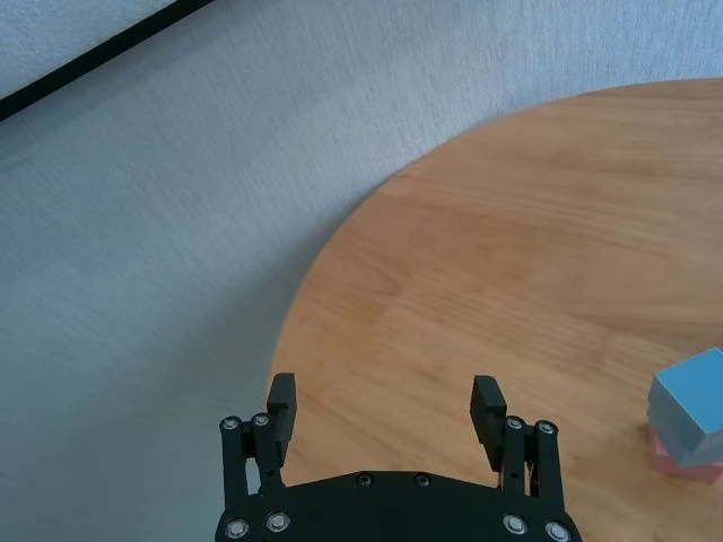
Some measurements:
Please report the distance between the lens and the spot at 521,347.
About 32.9 centimetres
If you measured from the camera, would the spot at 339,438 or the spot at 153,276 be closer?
The spot at 339,438
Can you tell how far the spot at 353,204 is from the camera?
About 52.0 centimetres
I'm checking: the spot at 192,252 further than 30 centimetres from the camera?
Yes
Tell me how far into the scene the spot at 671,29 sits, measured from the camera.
About 54.6 centimetres
